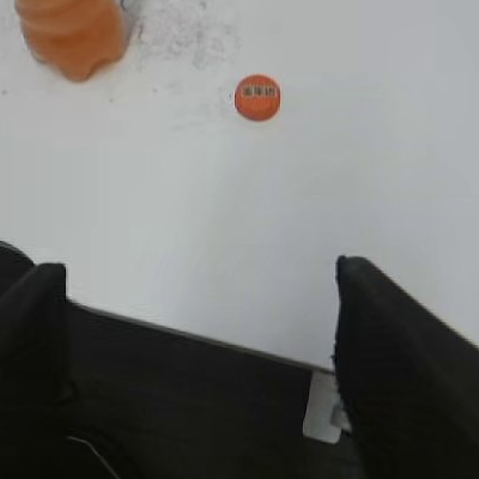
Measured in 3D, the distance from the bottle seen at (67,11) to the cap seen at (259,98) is 12.3 centimeters.
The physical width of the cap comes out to 2.9 centimeters.
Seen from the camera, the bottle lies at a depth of 32.4 centimeters.
